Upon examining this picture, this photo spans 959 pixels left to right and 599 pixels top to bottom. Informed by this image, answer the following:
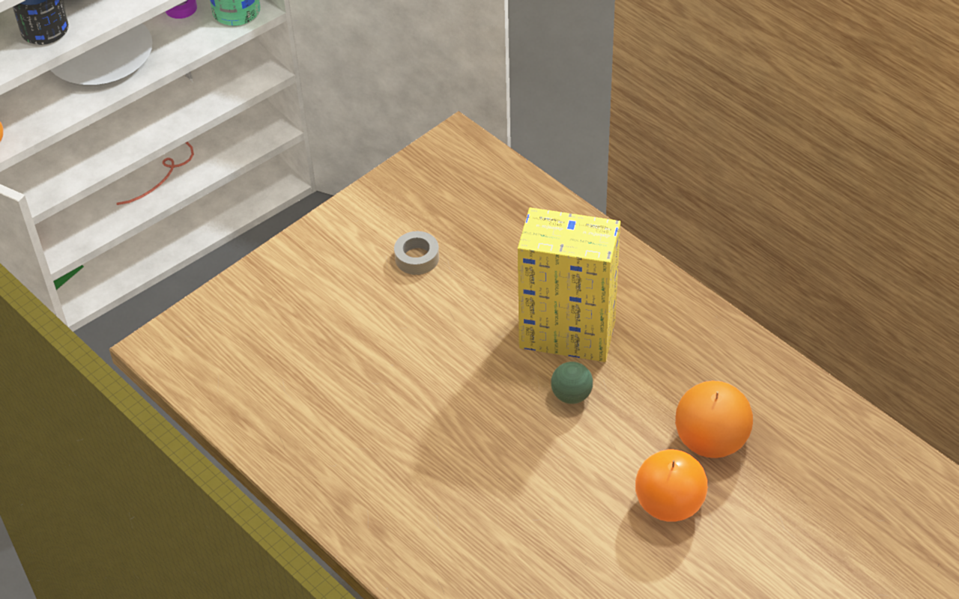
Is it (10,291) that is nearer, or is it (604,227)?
(10,291)

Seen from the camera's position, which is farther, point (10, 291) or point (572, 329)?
point (572, 329)

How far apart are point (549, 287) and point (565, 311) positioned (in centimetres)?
4.1

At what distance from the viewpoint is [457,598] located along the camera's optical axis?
1759mm

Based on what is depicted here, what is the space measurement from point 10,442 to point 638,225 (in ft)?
3.85

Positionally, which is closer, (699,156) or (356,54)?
(699,156)

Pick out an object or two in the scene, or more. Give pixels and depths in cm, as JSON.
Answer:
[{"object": "box", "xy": [568, 284], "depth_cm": 186.1}]

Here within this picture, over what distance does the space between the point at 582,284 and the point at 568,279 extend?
0.053ft

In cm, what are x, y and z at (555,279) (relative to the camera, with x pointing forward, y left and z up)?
(186.0, -8.2, 2.1)

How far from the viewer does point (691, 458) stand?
5.868 ft

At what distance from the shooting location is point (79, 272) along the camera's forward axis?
3298 millimetres

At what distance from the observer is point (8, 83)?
109.15 inches

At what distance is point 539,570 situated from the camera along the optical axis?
1.78m

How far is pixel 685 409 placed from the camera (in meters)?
1.83

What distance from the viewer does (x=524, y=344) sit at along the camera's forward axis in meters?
1.96

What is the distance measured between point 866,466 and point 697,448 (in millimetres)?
186

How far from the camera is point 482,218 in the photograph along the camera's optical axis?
2.10 m

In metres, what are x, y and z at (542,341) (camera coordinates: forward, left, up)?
(1.946, -0.070, -0.047)
